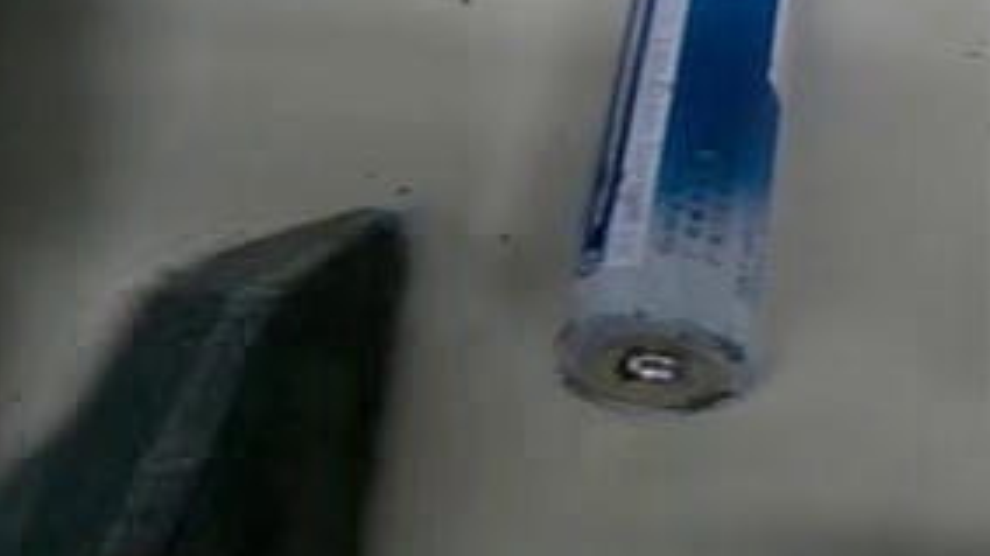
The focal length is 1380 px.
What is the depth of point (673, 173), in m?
0.095
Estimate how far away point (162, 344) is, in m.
0.072
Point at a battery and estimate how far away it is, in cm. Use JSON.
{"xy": [666, 309], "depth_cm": 8.8}
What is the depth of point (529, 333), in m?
0.103
